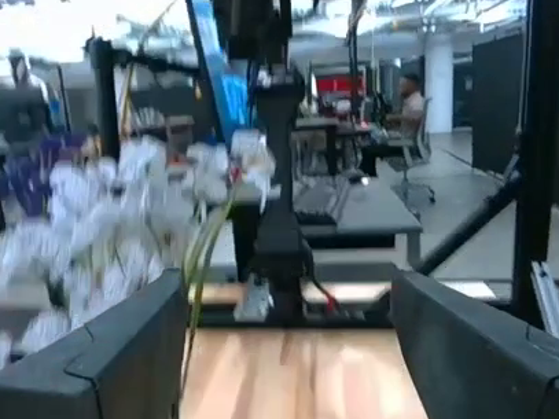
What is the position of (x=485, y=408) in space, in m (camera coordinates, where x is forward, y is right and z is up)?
(0.072, 0.032, -0.031)

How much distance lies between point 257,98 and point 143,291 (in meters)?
0.640

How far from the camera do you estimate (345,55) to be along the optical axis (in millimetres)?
4932

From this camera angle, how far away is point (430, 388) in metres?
0.089

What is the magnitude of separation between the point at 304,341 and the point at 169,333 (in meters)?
0.622

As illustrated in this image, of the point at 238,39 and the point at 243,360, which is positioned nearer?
the point at 238,39

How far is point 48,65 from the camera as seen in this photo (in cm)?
446.4

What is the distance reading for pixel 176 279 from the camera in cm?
9.6

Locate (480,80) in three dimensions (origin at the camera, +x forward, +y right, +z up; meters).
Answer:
(5.246, 2.293, 1.484)

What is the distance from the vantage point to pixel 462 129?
5489 mm

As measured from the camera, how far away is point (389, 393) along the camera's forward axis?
0.554 metres

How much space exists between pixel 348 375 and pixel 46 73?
490.3cm

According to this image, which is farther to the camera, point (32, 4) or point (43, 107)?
point (32, 4)

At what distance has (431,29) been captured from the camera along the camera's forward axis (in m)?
5.181

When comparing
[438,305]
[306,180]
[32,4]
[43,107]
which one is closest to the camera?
[438,305]

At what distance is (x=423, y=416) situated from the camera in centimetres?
51.1

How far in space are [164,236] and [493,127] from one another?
5.492m

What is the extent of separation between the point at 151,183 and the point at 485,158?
557.8cm

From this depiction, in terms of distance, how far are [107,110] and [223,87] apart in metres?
0.307

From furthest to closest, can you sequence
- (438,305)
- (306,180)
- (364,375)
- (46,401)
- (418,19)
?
1. (418,19)
2. (306,180)
3. (364,375)
4. (438,305)
5. (46,401)

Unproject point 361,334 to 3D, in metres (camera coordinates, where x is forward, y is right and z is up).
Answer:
(0.695, 0.126, -0.193)

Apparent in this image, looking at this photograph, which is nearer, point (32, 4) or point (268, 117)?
point (268, 117)

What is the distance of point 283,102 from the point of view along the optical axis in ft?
2.298
